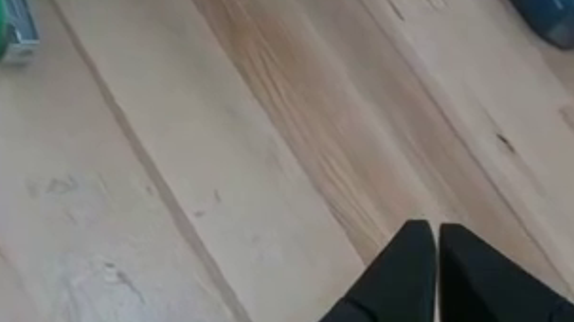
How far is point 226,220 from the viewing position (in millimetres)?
183

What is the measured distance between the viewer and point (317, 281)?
0.19 meters

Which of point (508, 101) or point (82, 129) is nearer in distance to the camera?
point (82, 129)

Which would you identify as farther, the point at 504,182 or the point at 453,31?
the point at 453,31

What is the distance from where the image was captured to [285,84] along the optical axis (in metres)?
0.22

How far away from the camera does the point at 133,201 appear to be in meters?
0.17

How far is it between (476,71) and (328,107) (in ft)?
0.30

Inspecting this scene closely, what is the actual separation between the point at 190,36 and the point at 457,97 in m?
0.12

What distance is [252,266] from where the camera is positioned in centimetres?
18.0

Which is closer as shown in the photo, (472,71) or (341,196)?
(341,196)

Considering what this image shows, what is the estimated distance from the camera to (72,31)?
7.60 inches

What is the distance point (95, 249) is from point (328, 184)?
7.6 cm

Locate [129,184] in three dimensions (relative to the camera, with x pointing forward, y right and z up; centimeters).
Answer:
(17.6, -4.2, -0.6)

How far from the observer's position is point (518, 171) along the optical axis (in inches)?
9.98

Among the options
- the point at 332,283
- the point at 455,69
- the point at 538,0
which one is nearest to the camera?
the point at 332,283

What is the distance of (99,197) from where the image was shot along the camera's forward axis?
17.1 centimetres

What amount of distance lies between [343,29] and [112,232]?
127mm

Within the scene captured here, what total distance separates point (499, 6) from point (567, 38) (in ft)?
0.14

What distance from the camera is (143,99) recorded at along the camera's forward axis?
7.55 inches

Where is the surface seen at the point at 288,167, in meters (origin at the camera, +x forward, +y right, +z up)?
(0.203, 0.001, -0.002)

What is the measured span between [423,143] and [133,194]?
11.3 centimetres

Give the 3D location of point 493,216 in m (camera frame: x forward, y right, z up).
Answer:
(0.233, 0.080, -0.022)

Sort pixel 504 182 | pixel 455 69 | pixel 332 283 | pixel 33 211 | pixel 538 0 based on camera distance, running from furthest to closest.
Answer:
pixel 538 0, pixel 455 69, pixel 504 182, pixel 332 283, pixel 33 211
